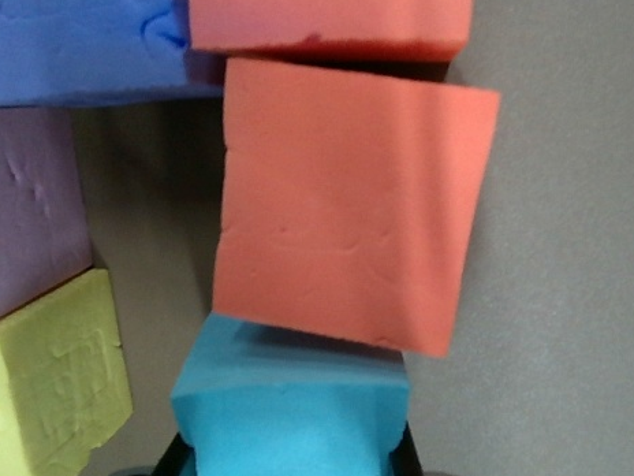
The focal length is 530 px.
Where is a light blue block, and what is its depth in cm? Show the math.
Position in the image: (291, 460)
Endpoints: (187, 443), (390, 468)
Span in pixels = √((390 − 187)² + (468 − 443)²) = 205 px
Physical span ≈ 5.3 cm
Distance from the camera = focal length × physical span / span in pixels = 530 × 5.3 / 205 = 13.7 cm
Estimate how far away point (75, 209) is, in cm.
18.8
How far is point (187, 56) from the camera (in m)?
0.116
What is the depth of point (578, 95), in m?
0.157
